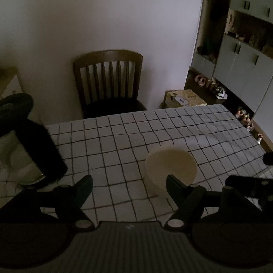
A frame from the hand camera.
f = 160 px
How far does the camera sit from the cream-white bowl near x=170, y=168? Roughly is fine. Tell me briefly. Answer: The cream-white bowl near x=170, y=168 appears at a camera distance of 0.32 metres.
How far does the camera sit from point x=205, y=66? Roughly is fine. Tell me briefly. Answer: Point x=205, y=66 appears at a camera distance of 2.39 metres.
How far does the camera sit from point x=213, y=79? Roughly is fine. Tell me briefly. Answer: Point x=213, y=79 appears at a camera distance of 2.31 metres.
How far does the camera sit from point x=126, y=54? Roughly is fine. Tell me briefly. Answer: Point x=126, y=54 appears at a camera distance of 0.91 metres.
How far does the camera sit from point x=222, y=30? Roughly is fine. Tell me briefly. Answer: Point x=222, y=30 appears at a camera distance of 1.82 metres.
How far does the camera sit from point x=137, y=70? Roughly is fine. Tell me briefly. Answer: Point x=137, y=70 appears at a camera distance of 0.99 metres.
